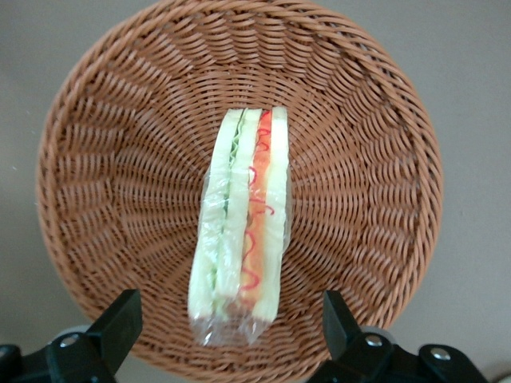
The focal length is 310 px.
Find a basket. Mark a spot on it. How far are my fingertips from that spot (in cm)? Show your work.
Where the fingertips would meet: at (234, 294), depth ≈ 16.3 cm
Basket: at (139, 108), depth ≈ 25.3 cm
Forward = object depth − fingertip depth = 25.3 − 16.3 = 9.0 cm
Right of the fingertips ≈ -8.5 cm
Down from the fingertips ≈ -12.4 cm
Distance = √(forward² + right² + down²) = √(9.0² + (-8.5)² + (-12.4)²) = 17.5 cm
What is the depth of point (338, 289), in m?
0.269
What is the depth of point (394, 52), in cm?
25.0
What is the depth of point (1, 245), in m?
0.294
